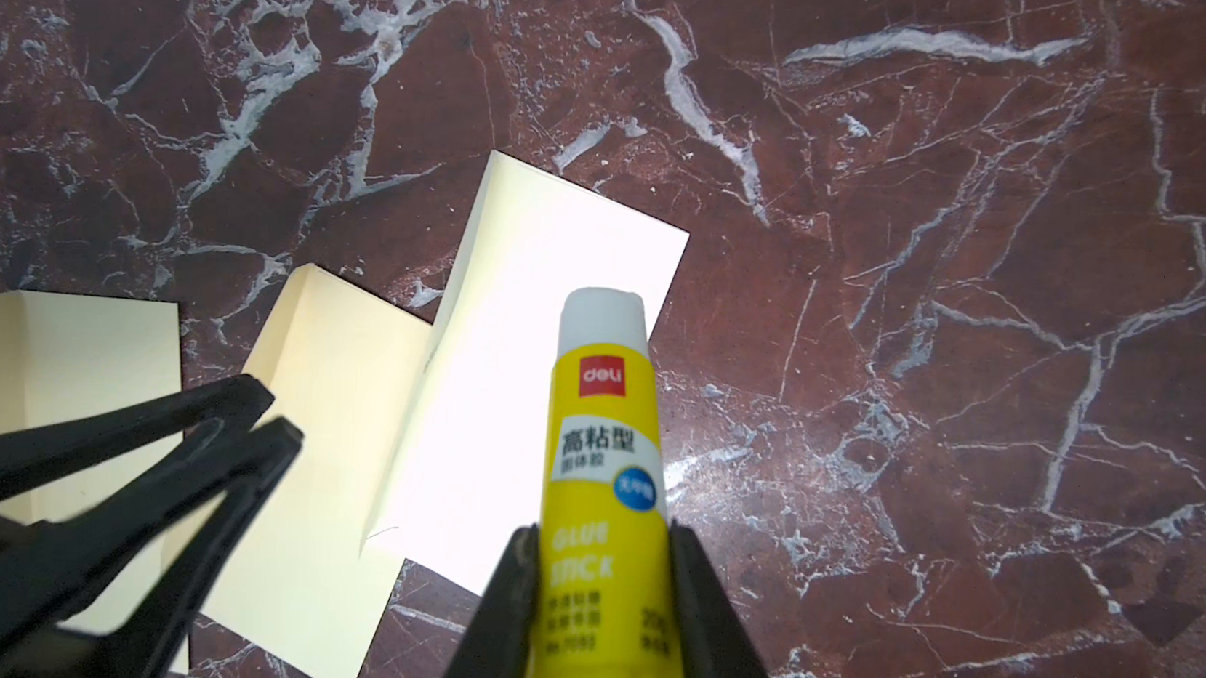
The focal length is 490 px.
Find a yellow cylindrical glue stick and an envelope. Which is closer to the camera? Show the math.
Yellow cylindrical glue stick: pixel (604, 647), depth: about 6.9 cm
Envelope: pixel (550, 237), depth: about 26.0 cm
Compare the depths: 6.9 < 26.0
Closer: yellow cylindrical glue stick
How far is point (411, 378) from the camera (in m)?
0.275
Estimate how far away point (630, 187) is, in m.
0.253
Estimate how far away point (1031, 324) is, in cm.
23.5
